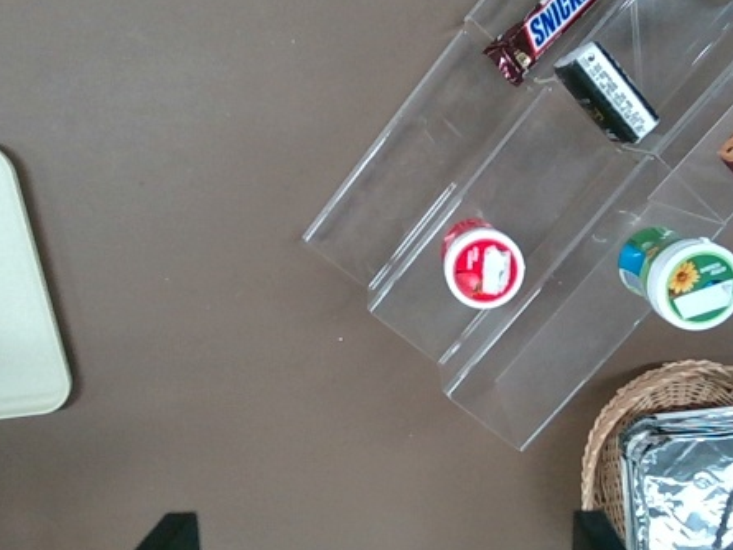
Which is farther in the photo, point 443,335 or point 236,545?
point 236,545

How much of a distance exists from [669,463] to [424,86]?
398mm

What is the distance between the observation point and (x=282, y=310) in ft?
2.004

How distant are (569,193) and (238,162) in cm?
29.3

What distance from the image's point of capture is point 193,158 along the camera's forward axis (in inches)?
22.98

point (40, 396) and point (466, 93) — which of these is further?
point (40, 396)

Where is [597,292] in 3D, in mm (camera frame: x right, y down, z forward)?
(204, 15, 563)

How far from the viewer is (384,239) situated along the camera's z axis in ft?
1.937

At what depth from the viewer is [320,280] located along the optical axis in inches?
23.76

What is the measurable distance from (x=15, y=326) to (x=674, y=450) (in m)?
0.601

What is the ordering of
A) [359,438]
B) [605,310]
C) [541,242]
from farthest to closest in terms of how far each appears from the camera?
[359,438]
[541,242]
[605,310]

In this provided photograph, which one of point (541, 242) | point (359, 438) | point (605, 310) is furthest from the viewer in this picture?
point (359, 438)

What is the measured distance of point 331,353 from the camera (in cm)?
61.9

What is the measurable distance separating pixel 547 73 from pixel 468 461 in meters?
0.371

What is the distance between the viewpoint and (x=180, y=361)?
2.062 feet

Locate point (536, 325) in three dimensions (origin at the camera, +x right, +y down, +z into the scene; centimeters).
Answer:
(15.7, 4.6, 59.2)

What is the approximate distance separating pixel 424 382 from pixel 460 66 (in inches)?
11.39

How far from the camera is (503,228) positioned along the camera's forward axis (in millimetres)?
582

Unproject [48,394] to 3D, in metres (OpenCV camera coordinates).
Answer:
(-0.291, 0.111, 0.637)

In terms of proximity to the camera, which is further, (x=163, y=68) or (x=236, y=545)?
(x=236, y=545)

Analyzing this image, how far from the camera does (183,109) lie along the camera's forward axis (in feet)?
1.885

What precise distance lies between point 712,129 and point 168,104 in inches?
17.78

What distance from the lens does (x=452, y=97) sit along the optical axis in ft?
1.832
